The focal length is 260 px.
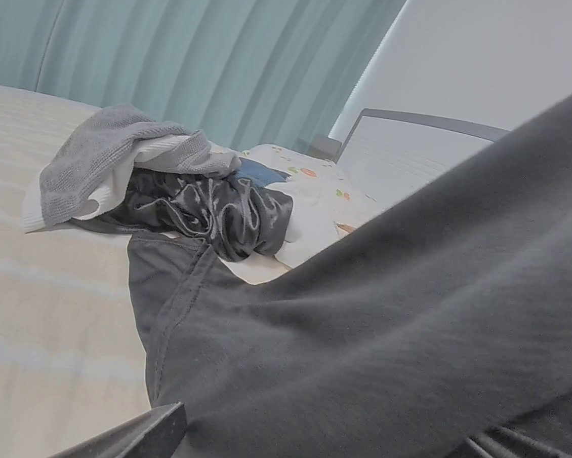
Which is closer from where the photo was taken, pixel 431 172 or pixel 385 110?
pixel 431 172

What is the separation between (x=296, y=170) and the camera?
2.333 feet

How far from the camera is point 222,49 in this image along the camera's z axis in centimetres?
129.0

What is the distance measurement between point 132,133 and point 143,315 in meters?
0.188

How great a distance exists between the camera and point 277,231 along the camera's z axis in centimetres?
32.8

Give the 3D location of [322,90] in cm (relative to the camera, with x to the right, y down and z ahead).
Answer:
(21.0, -84.2, 152.7)

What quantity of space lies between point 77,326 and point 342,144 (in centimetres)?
134.2

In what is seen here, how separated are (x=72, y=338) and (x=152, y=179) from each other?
0.726 feet

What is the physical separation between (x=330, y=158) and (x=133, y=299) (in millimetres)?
1317

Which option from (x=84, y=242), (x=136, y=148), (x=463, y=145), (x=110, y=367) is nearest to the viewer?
(x=110, y=367)

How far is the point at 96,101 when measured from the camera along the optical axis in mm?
1235

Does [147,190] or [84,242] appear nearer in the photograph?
[84,242]

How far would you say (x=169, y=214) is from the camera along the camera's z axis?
297mm

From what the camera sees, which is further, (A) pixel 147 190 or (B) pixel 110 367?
(A) pixel 147 190

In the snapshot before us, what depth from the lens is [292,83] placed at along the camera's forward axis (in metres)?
1.477

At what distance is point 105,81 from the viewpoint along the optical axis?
3.954 feet

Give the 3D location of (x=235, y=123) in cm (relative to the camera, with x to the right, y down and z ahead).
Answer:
(-28.7, -60.6, 148.0)

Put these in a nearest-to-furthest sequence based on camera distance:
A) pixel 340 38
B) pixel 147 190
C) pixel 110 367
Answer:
pixel 110 367 → pixel 147 190 → pixel 340 38

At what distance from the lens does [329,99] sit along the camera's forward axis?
1555mm

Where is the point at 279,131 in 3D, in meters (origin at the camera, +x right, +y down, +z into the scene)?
(-0.042, -0.597, 1.608)

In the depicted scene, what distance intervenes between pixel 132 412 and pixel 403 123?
42.82 inches

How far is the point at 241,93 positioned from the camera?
4.654ft

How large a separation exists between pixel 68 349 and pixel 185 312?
0.286 ft
